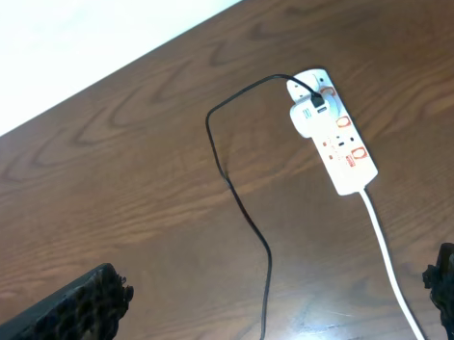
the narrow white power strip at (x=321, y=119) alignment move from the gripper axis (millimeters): right 78 / down 58
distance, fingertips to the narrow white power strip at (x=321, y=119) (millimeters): 382
